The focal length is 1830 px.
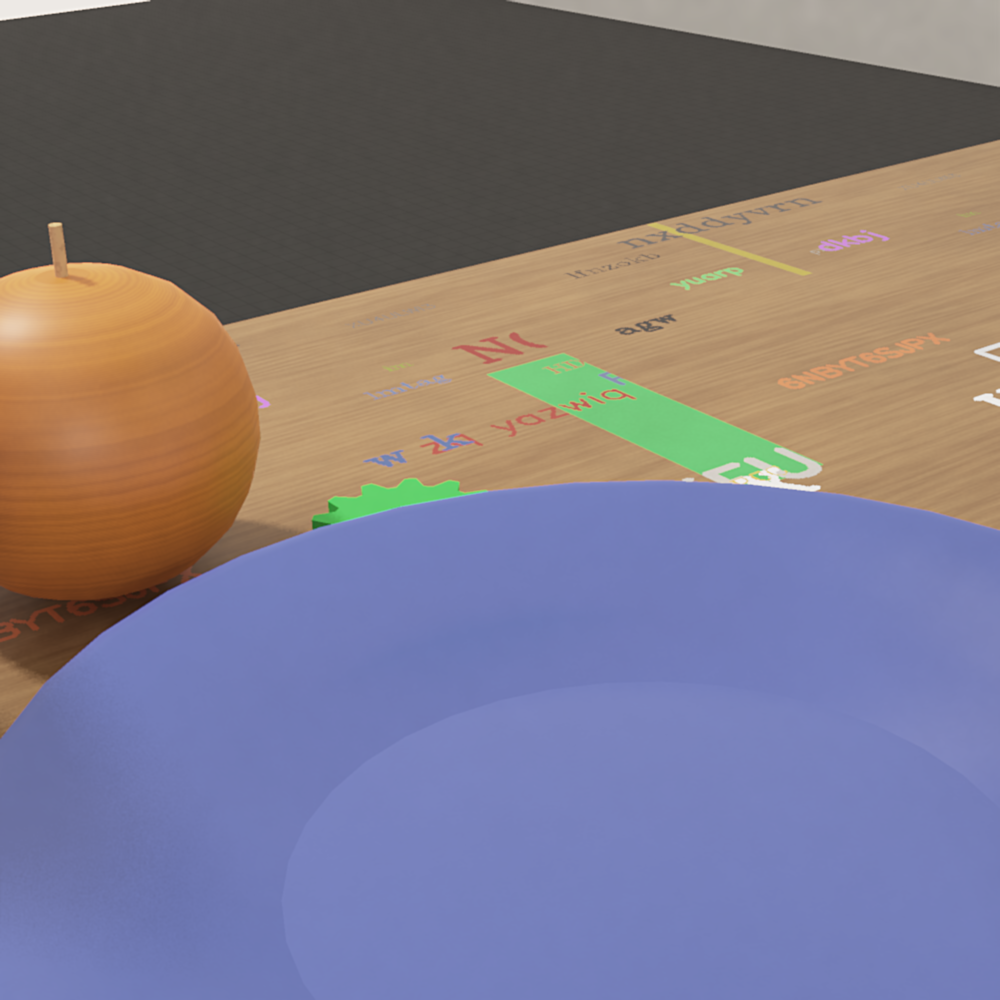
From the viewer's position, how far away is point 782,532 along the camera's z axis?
0.34 m

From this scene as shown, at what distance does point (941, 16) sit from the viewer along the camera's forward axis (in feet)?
12.16

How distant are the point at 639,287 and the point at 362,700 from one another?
259mm

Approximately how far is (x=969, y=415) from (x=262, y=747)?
0.22 metres

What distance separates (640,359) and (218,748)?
224 millimetres

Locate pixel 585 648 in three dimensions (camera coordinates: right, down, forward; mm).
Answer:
(15, 27, 331)

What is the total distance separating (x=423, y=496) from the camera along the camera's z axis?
0.39 m

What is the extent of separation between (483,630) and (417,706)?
2.3cm

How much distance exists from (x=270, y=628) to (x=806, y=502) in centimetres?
10.4

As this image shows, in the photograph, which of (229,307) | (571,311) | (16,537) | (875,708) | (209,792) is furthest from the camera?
(229,307)

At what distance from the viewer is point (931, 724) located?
30.6 centimetres

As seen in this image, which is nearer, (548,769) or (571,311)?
(548,769)

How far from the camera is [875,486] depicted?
0.41m

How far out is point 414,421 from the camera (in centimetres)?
45.3

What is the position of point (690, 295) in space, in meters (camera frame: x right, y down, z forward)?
(0.056, -0.060, 0.537)

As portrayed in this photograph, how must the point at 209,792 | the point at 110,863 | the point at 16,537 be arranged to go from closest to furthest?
the point at 110,863 → the point at 209,792 → the point at 16,537

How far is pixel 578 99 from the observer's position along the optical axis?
3651mm

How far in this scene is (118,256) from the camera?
9.010 ft

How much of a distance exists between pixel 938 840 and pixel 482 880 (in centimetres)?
7.0

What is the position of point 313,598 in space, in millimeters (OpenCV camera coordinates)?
(-33, 18, 327)

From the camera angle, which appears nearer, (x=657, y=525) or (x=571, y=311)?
(x=657, y=525)

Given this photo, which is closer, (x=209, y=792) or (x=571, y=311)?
(x=209, y=792)

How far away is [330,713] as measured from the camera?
1.019 feet
